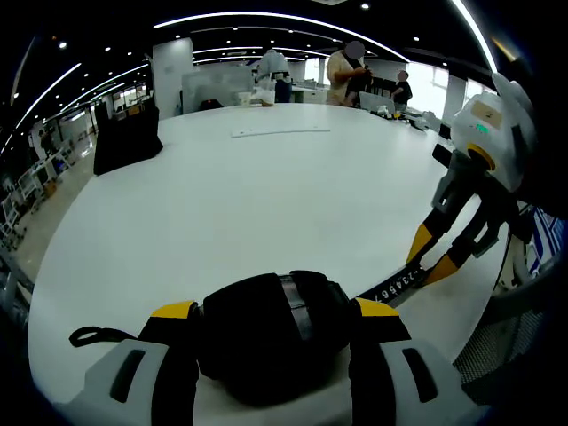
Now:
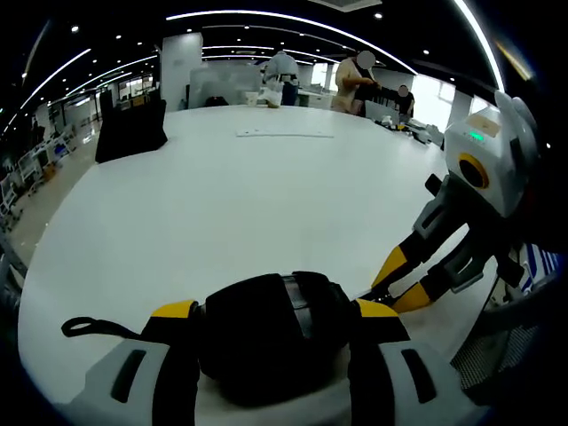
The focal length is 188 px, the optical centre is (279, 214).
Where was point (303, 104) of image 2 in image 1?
[298, 100]
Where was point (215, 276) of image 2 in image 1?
[217, 279]
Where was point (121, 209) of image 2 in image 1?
[121, 219]
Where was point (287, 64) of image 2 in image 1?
[278, 62]
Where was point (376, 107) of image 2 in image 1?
[371, 98]
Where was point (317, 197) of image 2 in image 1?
[316, 192]
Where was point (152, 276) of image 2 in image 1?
[155, 283]
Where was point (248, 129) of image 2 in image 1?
[244, 129]
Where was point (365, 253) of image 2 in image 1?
[369, 246]
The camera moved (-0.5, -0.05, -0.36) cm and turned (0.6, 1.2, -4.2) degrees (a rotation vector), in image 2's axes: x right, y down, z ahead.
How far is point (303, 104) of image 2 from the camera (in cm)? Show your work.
In image 1: (298, 100)
Lens distortion: too large to triangulate
Depth by eye ~ 292.7 cm
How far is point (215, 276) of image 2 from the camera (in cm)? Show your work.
In image 1: (217, 279)
Lens distortion: too large to triangulate
Depth by eye ~ 16.2 cm
